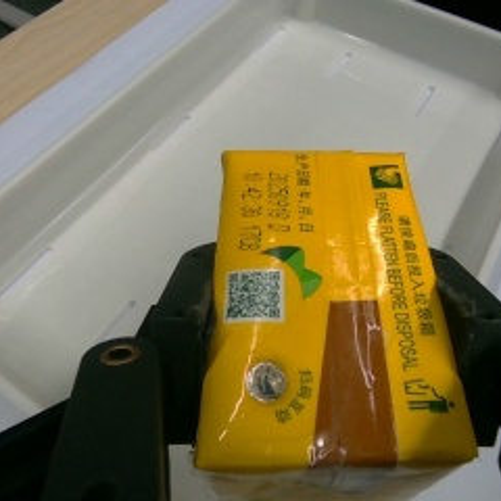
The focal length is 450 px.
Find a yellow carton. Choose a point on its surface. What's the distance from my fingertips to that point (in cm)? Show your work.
Where the fingertips would meet: pixel (312, 280), depth: about 11.4 cm
Yellow carton: pixel (332, 393), depth: about 7.2 cm
Ahead = object depth - fingertip depth = 7.2 - 11.4 = -4.2 cm
Right of the fingertips: about 0.0 cm
Down from the fingertips: about 1.5 cm
Total distance = sqrt(ahead^2 + right^2 + down^2) = sqrt((-4.2)^2 + 0.0^2 + 1.5^2) = 4.5 cm
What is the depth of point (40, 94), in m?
0.293
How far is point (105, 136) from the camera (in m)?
0.243
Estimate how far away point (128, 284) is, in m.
0.223
